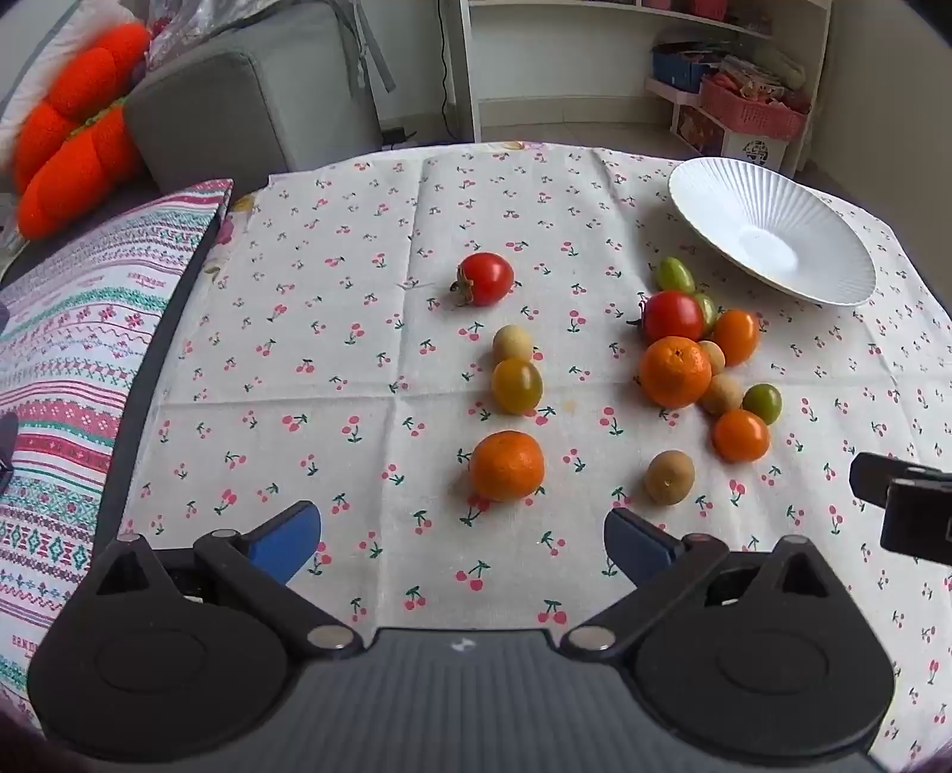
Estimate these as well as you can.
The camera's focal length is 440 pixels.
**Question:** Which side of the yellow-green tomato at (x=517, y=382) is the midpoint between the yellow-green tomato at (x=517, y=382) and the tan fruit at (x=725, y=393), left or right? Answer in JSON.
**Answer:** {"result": "right"}

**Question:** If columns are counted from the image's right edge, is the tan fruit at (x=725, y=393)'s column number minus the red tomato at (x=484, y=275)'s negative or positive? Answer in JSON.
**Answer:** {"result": "negative"}

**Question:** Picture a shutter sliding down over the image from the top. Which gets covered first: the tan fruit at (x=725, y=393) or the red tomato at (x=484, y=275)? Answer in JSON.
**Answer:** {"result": "the red tomato"}

